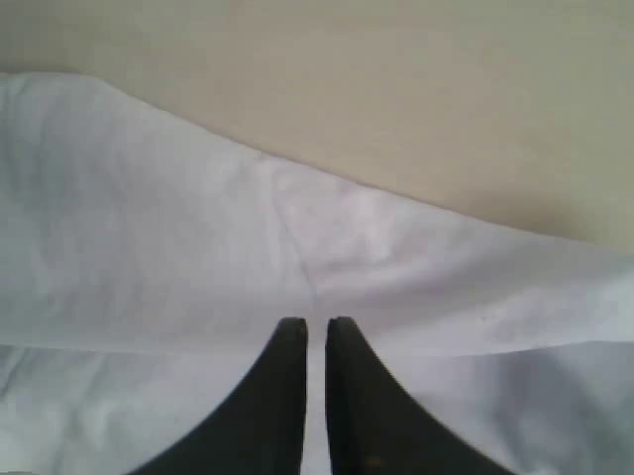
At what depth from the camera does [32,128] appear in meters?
0.260

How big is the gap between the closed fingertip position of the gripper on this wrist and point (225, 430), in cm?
5.1

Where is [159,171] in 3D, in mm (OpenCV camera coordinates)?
(-77, -24, 243)

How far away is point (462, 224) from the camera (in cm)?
20.7

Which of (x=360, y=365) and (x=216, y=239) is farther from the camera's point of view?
(x=216, y=239)

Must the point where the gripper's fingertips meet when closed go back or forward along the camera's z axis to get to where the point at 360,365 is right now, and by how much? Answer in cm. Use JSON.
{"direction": "back", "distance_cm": 2.8}

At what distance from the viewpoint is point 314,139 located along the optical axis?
0.220m

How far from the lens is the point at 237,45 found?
0.746 ft

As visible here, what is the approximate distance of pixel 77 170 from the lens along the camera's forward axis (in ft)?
0.835

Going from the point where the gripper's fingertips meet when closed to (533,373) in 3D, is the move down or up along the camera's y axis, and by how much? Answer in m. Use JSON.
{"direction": "down", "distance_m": 0.031}

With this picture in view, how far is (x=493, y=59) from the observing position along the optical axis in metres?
0.199

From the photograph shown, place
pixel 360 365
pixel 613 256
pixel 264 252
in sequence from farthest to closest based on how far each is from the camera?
pixel 264 252, pixel 613 256, pixel 360 365

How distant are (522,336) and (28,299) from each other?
24.7 centimetres

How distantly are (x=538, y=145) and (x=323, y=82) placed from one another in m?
0.093

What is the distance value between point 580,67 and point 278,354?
168mm

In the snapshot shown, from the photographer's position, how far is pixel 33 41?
0.257m

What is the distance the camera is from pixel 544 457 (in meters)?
0.200

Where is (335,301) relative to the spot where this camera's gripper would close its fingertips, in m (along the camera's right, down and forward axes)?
(0.010, 0.005, 0.102)

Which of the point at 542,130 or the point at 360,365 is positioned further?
the point at 542,130

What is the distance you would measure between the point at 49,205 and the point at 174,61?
0.337 ft

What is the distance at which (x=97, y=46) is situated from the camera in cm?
24.7

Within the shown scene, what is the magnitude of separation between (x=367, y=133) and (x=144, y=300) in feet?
0.455

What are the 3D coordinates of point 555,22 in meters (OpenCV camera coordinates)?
(0.093, -0.077, 0.192)

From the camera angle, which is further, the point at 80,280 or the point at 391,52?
the point at 80,280

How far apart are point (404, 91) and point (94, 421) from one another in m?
0.227

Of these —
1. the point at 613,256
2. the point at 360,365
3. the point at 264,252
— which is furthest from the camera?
the point at 264,252

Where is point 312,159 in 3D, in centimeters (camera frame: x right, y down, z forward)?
(-0.1, -2.7, 22.2)
